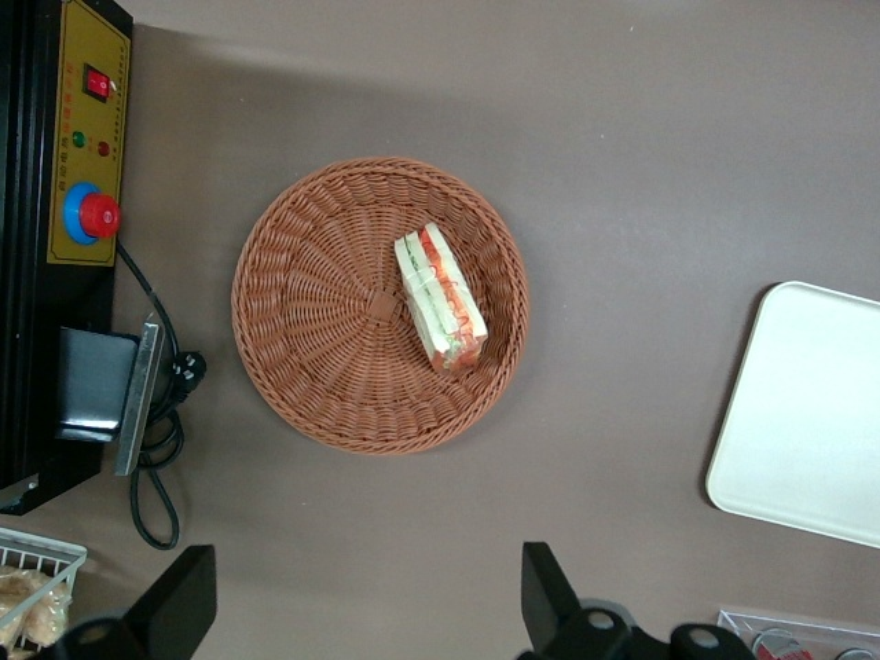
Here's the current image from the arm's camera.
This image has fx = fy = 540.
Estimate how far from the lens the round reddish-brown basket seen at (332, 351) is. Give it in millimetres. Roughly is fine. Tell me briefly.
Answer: Looks like 565 mm.
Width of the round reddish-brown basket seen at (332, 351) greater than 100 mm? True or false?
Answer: True.
